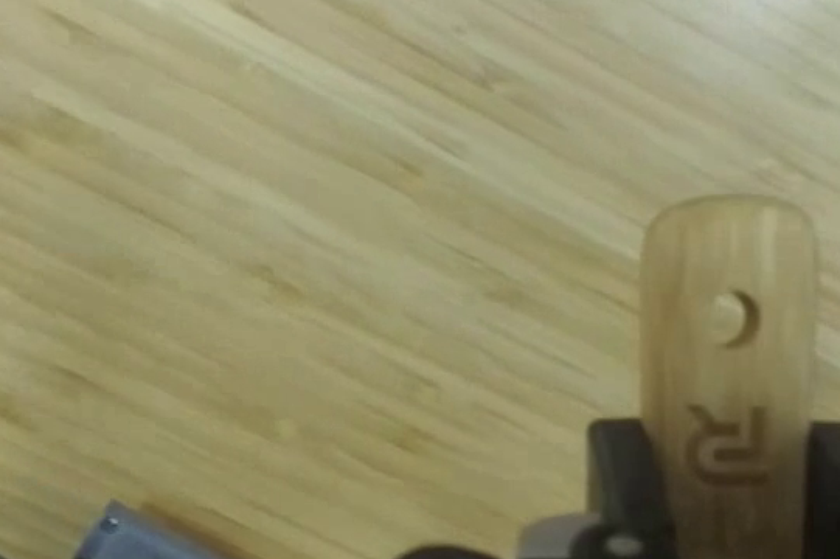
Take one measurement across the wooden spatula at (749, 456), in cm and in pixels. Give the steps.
Physical size ≈ 2.1 cm
Endpoints: (655, 453), (804, 458)
Size in pixels = √((804 − 655)² + (458 − 453)²) = 149 px
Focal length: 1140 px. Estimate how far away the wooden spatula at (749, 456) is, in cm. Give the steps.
Distance = focal length × physical size ÷ size in pixels = 1140 × 2.1 ÷ 149 = 16.1 cm
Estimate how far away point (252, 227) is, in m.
0.329
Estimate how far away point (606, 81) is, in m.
0.316
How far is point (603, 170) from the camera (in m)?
0.323
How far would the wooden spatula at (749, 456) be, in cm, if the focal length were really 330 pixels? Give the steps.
Distance = focal length × physical size ÷ size in pixels = 330 × 2.1 ÷ 149 = 4.7 cm
